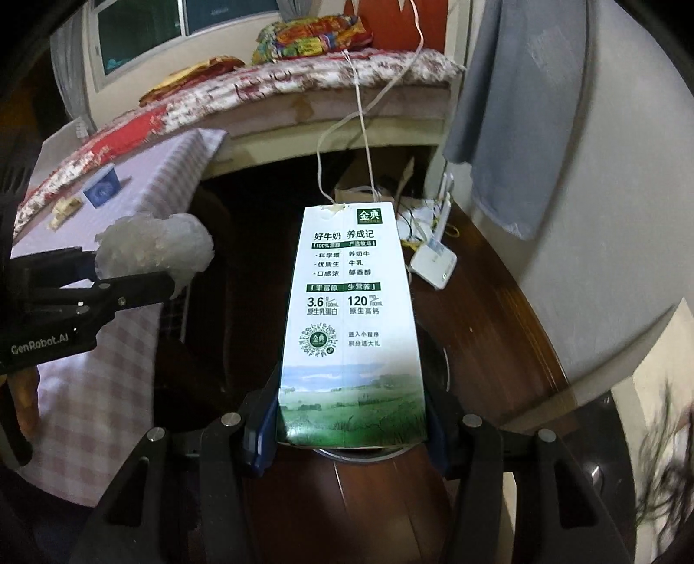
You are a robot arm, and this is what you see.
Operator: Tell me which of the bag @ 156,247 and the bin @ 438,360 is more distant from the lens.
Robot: The bin
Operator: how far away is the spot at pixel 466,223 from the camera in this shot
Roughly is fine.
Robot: Approx. 797mm
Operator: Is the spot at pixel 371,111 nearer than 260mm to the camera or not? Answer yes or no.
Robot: No
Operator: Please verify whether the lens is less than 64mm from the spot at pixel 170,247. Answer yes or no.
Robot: No
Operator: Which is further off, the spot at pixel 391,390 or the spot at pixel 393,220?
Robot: The spot at pixel 393,220
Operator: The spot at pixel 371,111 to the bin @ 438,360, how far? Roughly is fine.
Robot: Approx. 631mm
